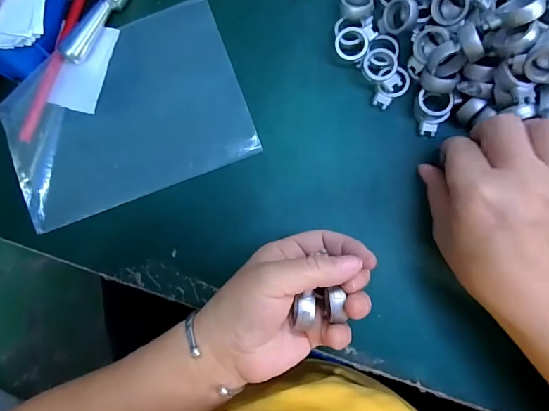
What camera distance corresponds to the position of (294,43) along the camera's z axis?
0.339 meters

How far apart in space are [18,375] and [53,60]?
108.7cm

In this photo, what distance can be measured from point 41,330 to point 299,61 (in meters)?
1.145

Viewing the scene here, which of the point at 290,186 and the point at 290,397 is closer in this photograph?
the point at 290,397

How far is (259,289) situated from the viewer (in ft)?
0.766

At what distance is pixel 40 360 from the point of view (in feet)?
3.572

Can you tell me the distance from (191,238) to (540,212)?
232 mm

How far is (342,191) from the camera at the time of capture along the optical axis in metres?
0.326

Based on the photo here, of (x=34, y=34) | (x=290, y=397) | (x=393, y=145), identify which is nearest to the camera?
(x=34, y=34)

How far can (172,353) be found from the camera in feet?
0.802

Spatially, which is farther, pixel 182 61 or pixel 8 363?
pixel 8 363

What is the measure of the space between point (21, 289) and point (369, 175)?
1.153 metres

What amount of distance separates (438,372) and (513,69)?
217 mm

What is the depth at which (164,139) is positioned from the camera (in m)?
0.336

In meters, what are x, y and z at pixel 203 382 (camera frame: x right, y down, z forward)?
(-0.044, 0.109, 0.244)

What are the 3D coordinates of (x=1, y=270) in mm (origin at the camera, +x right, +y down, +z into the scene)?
(-799, 192, 1108)

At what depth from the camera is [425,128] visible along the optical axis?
32.4 cm

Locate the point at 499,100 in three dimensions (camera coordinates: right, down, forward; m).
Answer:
(0.154, -0.073, 0.293)

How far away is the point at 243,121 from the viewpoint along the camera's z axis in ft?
1.087

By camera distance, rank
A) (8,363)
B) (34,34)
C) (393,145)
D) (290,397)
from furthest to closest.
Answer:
(8,363)
(393,145)
(290,397)
(34,34)

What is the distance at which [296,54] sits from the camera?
1.108 ft

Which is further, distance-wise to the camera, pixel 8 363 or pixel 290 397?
pixel 8 363

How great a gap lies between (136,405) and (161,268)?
0.355 ft
